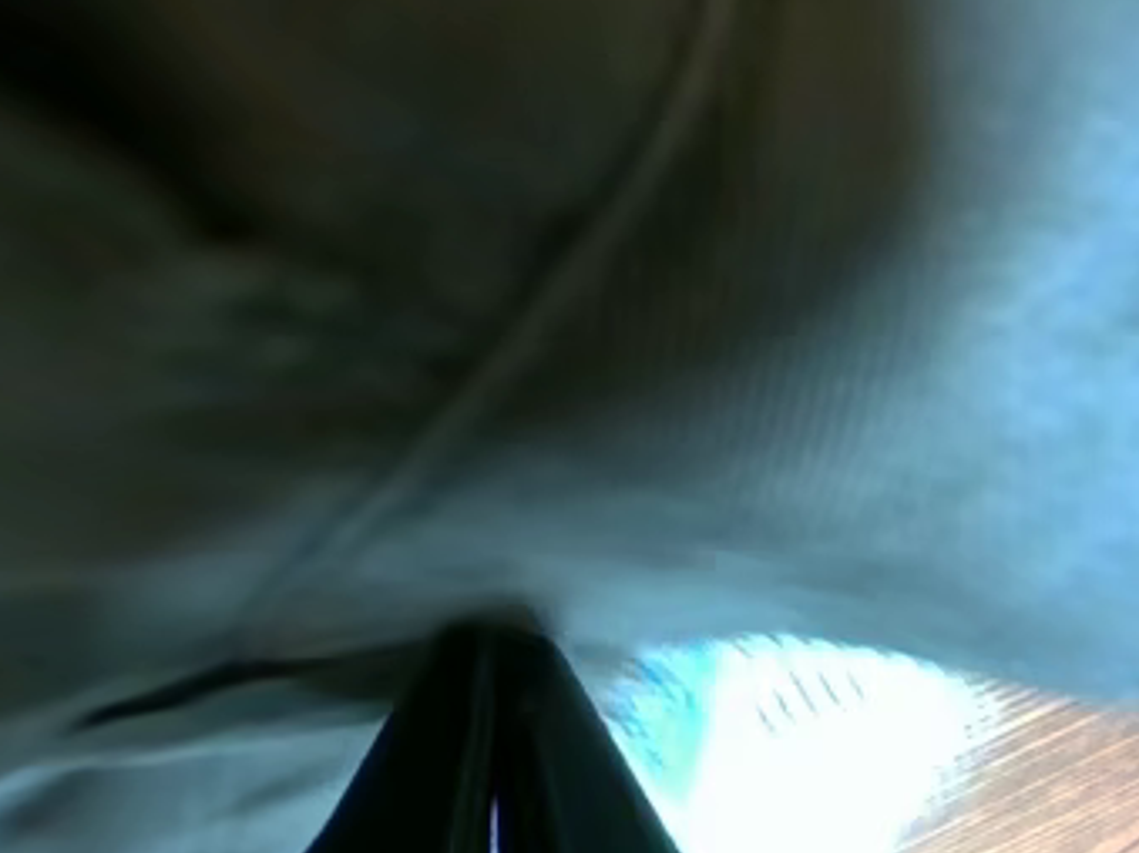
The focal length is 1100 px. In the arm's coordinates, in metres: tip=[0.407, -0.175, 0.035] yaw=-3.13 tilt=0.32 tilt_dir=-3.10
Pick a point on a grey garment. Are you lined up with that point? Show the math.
Grey garment: pixel (438, 179)
Where the gripper would land: (395, 451)
Error right in the image ≈ 0.006 m
Error up in the image ≈ 0.033 m
Image right, in the arm's axes = (cos(yaw), sin(yaw)) = (cos(-3.13), sin(-3.13)) = (-1.000, -0.012)
Image up, in the arm's axes = (-sin(yaw), cos(yaw)) = (0.012, -1.000)
Move = error right × image right + error up × image up = 0.006 × (-1.000, -0.012) + 0.033 × (0.012, -1.000) = (-0.006, -0.033) m
Goal = tip + move = (0.407, -0.175) + (-0.006, -0.033) = (0.401, -0.208) m
Distance to move = √((-0.006)² + (-0.033)²) = 0.034 m
Lined up (within 0.02 m)? 0.034 ≥ 0.02, so no
